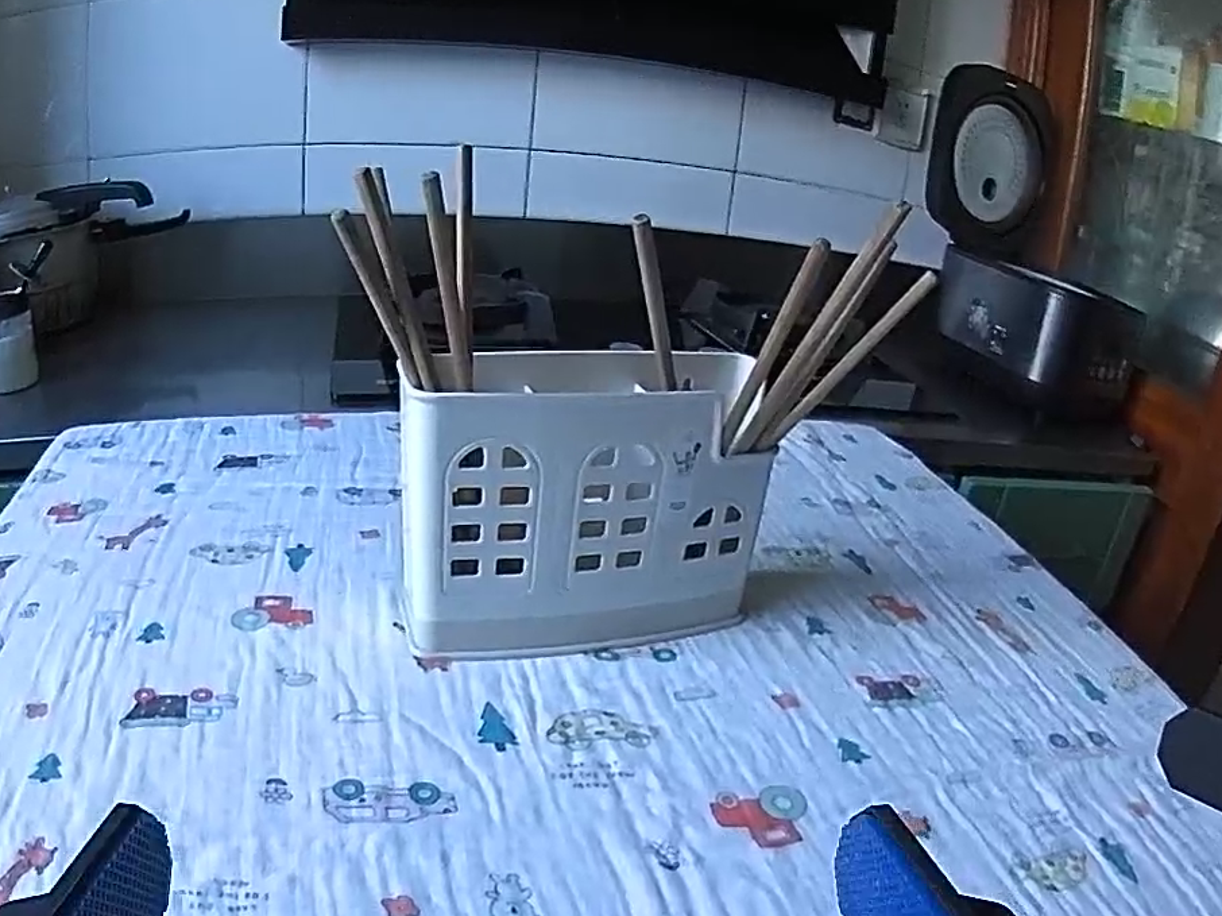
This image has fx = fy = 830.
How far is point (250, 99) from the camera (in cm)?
100.1
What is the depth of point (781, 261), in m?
1.23
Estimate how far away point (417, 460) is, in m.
0.38
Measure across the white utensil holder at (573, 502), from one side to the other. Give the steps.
True size ≈ 15.7 cm
Edge pixels: (585, 353), (589, 649)
Size in pixels = √((589 − 585)² + (649 − 353)²) = 296 px
